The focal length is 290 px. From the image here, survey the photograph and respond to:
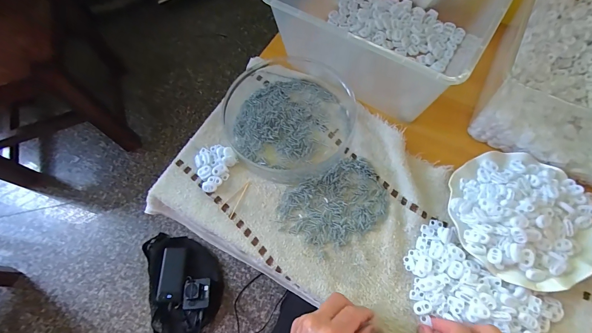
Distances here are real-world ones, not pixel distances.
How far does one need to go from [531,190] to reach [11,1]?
106.3cm

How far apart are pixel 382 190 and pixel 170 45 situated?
115.2 centimetres

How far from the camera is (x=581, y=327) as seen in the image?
1.153ft

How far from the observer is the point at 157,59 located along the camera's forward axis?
117.7cm

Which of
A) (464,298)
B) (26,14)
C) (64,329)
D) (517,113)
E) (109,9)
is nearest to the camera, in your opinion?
(464,298)

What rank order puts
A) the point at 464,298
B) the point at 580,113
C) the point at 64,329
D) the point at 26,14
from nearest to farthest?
1. the point at 464,298
2. the point at 580,113
3. the point at 26,14
4. the point at 64,329

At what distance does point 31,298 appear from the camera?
841mm

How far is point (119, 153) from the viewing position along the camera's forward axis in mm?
1011

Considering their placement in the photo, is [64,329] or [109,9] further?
[109,9]

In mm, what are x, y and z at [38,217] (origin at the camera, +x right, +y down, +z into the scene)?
(-830, 166, 934)

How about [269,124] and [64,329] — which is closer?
[269,124]

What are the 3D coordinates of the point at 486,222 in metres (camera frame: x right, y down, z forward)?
(0.243, 0.072, 0.370)

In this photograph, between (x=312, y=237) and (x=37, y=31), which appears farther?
(x=37, y=31)

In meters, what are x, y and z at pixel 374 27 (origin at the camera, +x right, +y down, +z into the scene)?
(0.147, -0.261, 0.542)

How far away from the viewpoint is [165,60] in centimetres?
118.5

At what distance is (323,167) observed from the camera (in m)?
0.440

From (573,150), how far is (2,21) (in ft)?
3.609

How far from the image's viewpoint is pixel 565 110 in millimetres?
440

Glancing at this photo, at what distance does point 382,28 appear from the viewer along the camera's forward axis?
0.539 m

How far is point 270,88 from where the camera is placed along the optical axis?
499 millimetres

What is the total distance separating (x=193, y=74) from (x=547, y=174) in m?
1.158

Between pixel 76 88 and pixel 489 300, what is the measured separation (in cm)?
108.3

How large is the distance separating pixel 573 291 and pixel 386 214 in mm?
246
